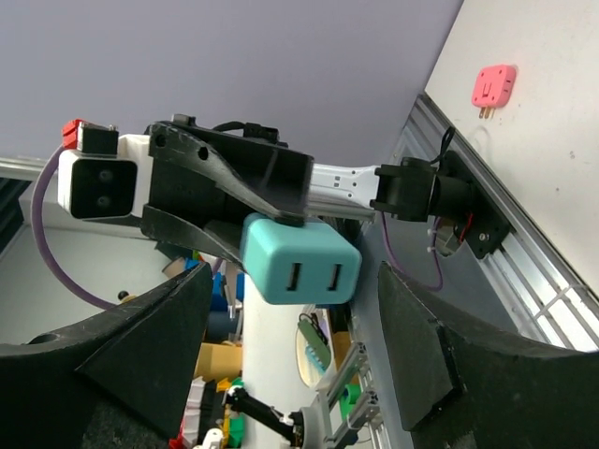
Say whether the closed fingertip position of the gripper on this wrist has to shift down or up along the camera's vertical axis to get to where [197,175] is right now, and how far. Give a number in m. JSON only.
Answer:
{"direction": "up", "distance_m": 0.046}

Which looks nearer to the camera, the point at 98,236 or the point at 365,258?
the point at 365,258

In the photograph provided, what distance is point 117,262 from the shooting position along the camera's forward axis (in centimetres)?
300.9

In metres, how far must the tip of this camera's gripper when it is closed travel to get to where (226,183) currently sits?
0.07

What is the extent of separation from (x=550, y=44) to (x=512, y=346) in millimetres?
527

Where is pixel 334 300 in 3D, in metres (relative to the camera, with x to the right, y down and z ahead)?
(0.011, 0.032, 0.150)

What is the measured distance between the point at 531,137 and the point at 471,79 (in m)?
0.19

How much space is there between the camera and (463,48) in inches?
24.96

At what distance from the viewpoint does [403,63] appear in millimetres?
716

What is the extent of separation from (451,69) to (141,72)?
1.860ft

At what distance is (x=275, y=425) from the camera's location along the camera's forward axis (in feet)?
3.27

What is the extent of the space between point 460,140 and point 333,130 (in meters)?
0.28

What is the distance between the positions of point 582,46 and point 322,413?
973mm

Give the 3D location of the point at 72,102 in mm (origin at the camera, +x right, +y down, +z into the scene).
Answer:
(-446, -229, 693)

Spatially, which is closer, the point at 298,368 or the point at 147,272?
the point at 298,368

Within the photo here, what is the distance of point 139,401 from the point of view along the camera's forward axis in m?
0.09

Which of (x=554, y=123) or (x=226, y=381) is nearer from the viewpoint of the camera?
(x=554, y=123)

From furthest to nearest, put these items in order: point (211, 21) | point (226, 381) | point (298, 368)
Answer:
1. point (226, 381)
2. point (298, 368)
3. point (211, 21)

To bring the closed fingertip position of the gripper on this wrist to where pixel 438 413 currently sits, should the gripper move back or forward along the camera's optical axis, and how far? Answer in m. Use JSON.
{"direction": "back", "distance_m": 0.071}

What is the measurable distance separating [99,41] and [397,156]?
2.037ft

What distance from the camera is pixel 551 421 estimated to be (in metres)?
0.05

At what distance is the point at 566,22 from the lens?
0.43m

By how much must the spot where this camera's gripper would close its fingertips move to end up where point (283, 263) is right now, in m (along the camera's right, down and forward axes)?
(-0.003, -0.003, -0.012)

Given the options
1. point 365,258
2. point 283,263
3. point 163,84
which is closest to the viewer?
point 283,263

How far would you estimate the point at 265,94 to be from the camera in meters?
0.73

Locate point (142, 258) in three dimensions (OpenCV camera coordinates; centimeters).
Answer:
(-136.9, 29.9, 305.9)

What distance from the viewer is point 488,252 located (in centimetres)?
50.7
